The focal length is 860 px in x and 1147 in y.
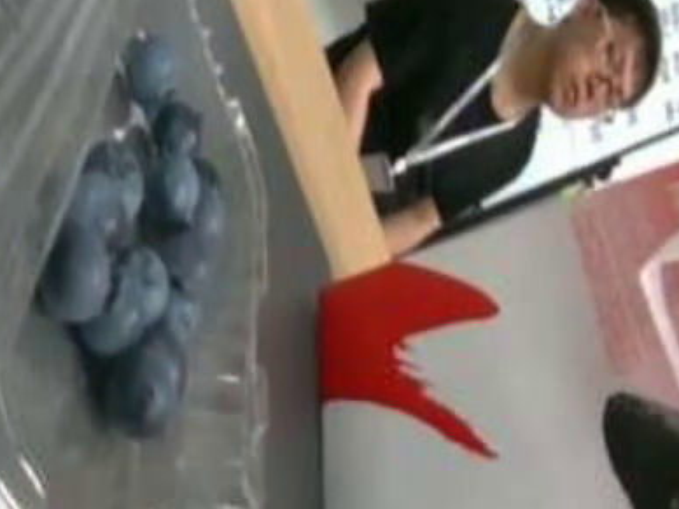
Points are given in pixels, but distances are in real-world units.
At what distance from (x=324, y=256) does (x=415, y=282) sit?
0.09 metres

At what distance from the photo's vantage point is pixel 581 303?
1.373ft

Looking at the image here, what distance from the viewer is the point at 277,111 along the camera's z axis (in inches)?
19.70

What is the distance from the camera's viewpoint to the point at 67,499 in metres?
0.19

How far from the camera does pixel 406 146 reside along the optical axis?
2.07m

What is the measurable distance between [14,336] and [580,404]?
267 mm

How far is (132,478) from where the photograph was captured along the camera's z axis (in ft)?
0.71

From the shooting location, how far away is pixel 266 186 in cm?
43.6

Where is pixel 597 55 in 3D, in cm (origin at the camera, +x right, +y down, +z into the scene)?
(52.7, -30.7, 197.0)

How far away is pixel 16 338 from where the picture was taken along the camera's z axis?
0.605 feet

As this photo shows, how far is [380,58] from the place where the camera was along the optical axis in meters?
2.04

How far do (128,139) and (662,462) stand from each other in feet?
0.63

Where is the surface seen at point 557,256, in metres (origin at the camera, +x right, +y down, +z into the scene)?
(0.103, 0.002, 0.444)

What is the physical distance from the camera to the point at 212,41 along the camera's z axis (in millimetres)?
400

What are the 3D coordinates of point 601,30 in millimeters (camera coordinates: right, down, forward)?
(533, -345, 1971)

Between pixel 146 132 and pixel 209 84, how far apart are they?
89 millimetres
